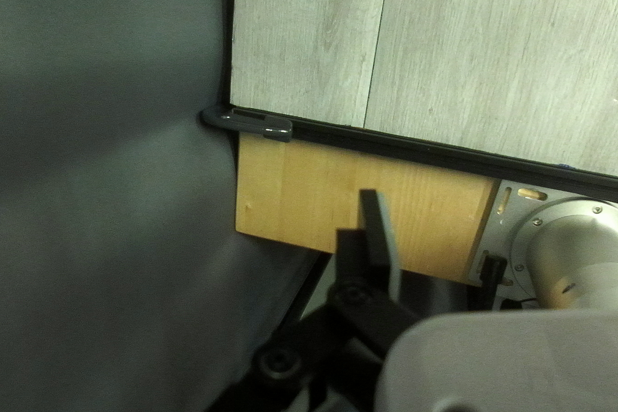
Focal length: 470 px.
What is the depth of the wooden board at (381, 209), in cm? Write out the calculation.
Actual span ≈ 28.8 cm
Edge pixels: (238, 179), (480, 231)
Span in the image = √((480 - 238)² + (231 - 179)²) = 248 px
Distance from the camera = focal length · actual span / span in the image = 470 · 28.8 / 248 = 54.6 cm
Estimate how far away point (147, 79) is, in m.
0.411
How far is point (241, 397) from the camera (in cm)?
9.3
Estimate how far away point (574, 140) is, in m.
0.456
